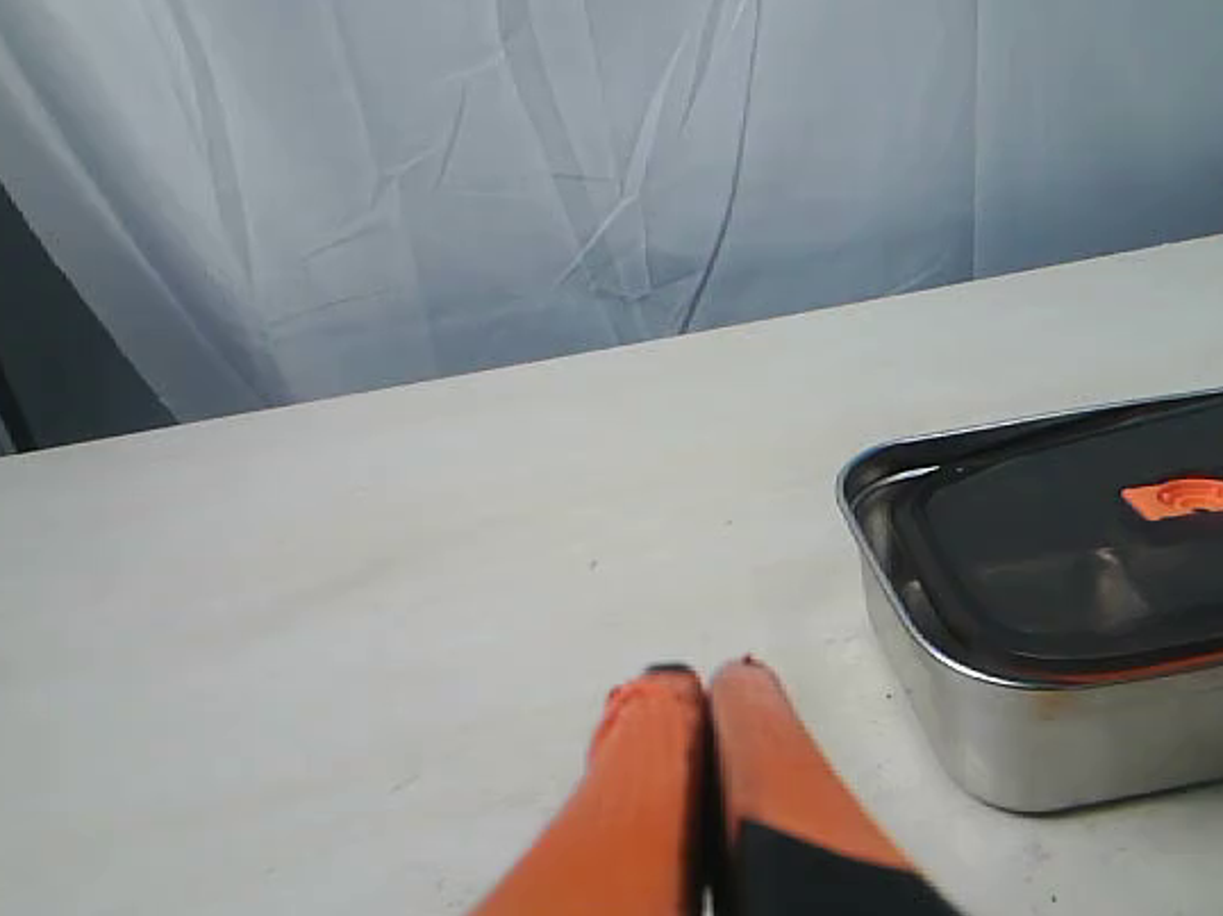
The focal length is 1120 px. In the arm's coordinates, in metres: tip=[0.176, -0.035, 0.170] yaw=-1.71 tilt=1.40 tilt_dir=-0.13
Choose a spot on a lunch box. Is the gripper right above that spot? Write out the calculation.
Lunch box: at (1103, 728)
Where the gripper would land: below the image
Error right in the image ≈ 0.107 m
Error up in the image ≈ 0.148 m
Image right, in the arm's axes = (cos(yaw), sin(yaw)) = (cos(-1.71), sin(-1.71)) = (-0.139, -0.990)
Image up, in the arm's axes = (-sin(yaw), cos(yaw)) = (0.990, -0.139)
Move = error right × image right + error up × image up = 0.107 × (-0.139, -0.990) + 0.148 × (0.990, -0.139) = (0.132, -0.127) m
Target = tip + move = (0.176, -0.035) + (0.132, -0.127) = (0.308, -0.162) m
Length of the move = √(0.132² + (-0.127)²) = 0.183 m
Lined up (within 0.02 m)? 0.183 ≥ 0.02, so no
